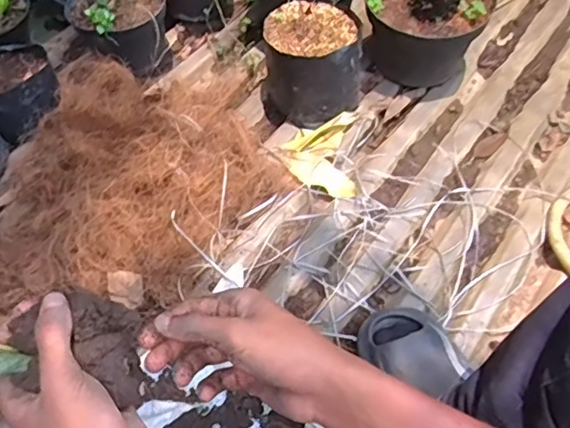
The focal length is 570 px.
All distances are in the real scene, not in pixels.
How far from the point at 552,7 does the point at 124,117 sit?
0.892 metres

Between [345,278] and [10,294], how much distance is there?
447 millimetres

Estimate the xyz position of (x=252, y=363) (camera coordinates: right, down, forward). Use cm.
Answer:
(-2.1, 9.5, 36.9)

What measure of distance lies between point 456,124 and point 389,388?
0.733 m

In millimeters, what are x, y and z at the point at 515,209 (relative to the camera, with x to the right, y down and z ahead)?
(366, -7, 911)

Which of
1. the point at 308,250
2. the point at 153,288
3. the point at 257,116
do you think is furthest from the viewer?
the point at 257,116

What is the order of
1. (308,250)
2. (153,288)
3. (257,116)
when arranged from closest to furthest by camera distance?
(153,288) < (308,250) < (257,116)

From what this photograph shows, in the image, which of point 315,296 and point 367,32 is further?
point 367,32

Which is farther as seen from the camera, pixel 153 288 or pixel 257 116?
pixel 257 116

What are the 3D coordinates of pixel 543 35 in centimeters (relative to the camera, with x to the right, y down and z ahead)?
(50.5, -34.9, 111.0)

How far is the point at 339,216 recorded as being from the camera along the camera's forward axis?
0.876 meters

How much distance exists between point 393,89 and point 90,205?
578 millimetres

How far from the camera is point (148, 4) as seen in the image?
97.4 cm

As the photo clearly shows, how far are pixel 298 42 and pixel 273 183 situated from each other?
22.7 cm

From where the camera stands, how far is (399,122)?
0.992m

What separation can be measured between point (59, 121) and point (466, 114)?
2.248ft

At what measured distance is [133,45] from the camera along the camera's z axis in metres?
0.951

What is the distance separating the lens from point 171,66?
3.508 feet

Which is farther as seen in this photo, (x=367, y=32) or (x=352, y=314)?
(x=367, y=32)

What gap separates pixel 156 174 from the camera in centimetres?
79.9

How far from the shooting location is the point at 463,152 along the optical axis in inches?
37.12

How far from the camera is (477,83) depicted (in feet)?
3.510

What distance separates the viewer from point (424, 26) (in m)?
0.923
